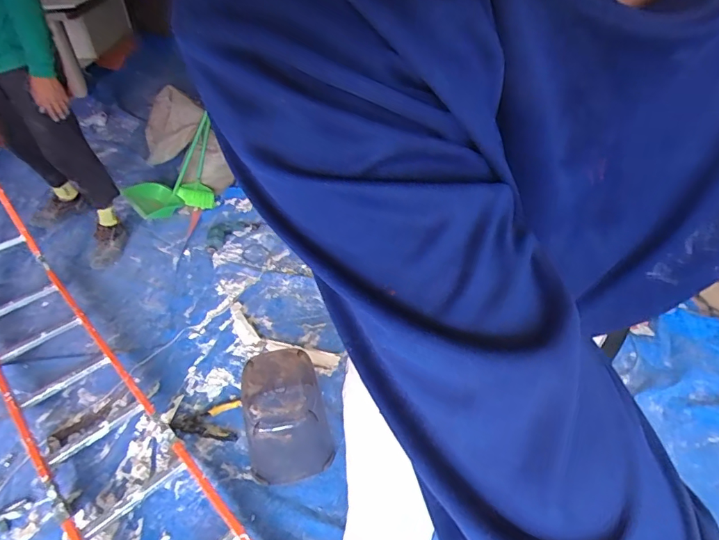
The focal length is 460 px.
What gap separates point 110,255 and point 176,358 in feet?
2.873

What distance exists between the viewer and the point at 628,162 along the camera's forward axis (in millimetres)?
287

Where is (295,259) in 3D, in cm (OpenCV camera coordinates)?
(-31.0, -5.2, 224.8)

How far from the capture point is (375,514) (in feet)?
2.507

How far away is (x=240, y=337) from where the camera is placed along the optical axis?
183.8 centimetres

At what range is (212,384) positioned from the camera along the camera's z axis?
1.668 m

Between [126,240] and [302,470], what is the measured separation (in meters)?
1.743

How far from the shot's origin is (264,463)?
1.415 m

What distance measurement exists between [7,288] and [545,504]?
254.4cm

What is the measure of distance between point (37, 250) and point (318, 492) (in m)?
1.885

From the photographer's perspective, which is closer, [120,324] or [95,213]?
[120,324]

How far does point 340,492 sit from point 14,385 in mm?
1255

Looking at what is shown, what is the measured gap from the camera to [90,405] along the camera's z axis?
1.627m

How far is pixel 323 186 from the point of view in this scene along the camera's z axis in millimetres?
168

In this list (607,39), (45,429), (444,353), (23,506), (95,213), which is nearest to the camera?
(444,353)

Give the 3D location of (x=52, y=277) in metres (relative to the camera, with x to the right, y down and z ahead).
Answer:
(-1.412, 0.034, 2.124)

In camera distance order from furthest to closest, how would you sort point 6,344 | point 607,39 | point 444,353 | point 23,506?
point 6,344 → point 23,506 → point 607,39 → point 444,353

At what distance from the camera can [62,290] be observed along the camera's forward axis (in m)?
2.080

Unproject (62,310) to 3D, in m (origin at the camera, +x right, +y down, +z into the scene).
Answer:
(-1.334, 0.179, 2.072)

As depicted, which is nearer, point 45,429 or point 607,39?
point 607,39

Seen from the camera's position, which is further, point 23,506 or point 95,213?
point 95,213

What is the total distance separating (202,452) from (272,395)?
27.6 centimetres

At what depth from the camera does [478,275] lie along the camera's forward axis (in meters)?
0.169
